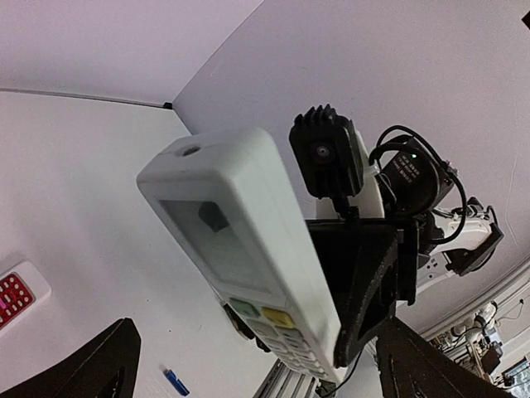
**What is the fingertip distance to the remote control located at <218, 190> in centimeters?**
6.5 cm.

